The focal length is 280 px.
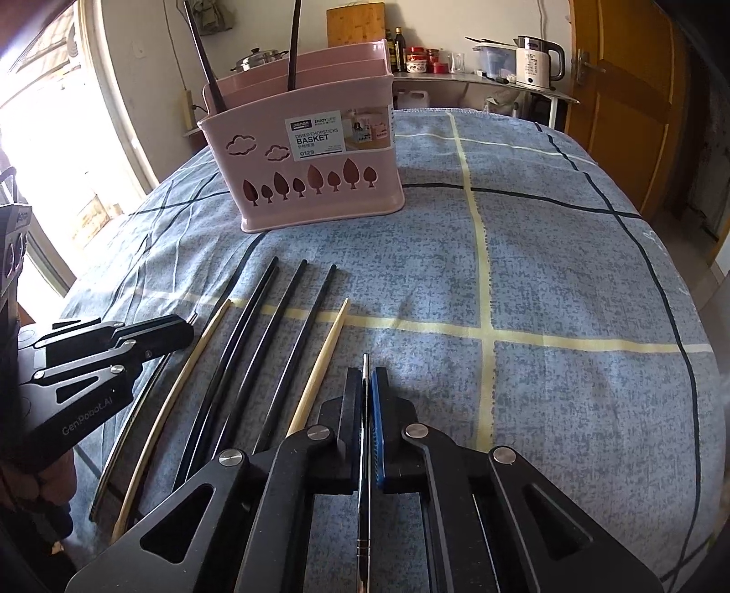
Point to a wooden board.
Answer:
(356, 23)

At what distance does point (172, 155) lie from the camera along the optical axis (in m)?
1.014

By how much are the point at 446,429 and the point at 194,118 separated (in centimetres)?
164.5

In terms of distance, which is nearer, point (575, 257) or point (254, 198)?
point (575, 257)

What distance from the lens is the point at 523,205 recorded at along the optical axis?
19.8 cm

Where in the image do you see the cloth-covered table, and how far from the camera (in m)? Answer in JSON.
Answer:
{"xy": [570, 283], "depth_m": 0.141}

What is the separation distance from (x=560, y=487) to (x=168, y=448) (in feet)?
0.644

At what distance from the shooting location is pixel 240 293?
175mm

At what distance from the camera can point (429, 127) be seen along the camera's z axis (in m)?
0.345

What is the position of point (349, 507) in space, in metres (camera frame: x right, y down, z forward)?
(-0.006, 0.082, 0.093)

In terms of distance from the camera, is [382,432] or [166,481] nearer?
[382,432]

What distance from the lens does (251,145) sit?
0.167 meters

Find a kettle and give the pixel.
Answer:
(539, 62)

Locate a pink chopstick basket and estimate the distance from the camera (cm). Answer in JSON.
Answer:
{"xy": [310, 151], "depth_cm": 17.4}

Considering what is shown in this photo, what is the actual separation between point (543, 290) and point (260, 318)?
17.0 centimetres

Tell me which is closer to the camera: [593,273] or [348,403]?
[348,403]

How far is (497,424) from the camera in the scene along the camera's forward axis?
10.5 cm

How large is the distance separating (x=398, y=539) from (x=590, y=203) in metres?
0.307

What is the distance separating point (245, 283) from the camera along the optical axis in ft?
0.590

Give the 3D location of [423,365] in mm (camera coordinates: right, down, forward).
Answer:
(28, 28, 128)

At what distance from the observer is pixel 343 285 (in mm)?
168
